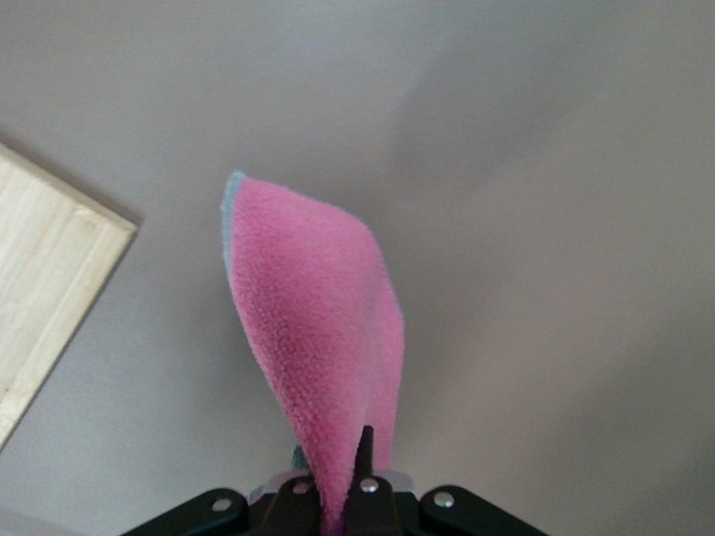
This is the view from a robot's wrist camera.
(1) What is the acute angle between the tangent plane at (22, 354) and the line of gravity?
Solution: 87 degrees.
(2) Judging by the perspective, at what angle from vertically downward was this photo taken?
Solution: 24 degrees.
